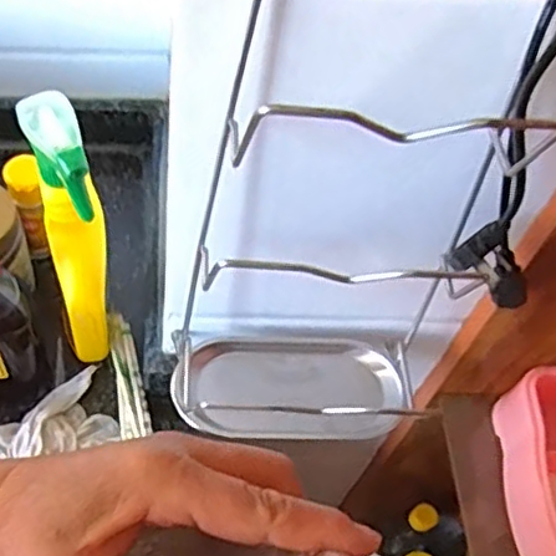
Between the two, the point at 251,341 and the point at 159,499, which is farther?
the point at 251,341

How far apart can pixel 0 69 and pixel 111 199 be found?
6.69 inches

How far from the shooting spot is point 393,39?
0.404m

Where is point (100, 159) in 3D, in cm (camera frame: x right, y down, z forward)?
(-20.1, -13.0, 84.0)

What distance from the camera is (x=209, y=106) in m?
0.437

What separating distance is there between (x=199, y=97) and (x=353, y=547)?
0.876 feet

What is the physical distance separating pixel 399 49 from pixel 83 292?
0.332 m

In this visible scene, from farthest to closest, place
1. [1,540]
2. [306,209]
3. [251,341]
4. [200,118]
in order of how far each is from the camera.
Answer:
1. [251,341]
2. [306,209]
3. [200,118]
4. [1,540]

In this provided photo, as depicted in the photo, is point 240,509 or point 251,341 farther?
point 251,341

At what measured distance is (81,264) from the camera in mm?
611

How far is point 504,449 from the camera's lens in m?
0.667

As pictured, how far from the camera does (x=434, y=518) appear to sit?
0.884 m

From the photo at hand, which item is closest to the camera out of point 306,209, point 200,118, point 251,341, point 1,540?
point 1,540

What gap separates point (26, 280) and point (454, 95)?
1.372 feet

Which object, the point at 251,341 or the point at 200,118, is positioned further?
the point at 251,341

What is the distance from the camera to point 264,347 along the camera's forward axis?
619 mm

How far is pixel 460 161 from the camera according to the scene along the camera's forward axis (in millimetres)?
469

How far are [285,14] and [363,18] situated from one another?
0.039 meters

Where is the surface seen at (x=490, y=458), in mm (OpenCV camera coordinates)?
(186, 162, 679)

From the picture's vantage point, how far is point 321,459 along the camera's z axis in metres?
0.904

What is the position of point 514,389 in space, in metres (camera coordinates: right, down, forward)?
(0.200, 0.098, 0.666)

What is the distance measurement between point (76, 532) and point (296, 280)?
1.178ft

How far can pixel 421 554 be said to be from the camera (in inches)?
35.27
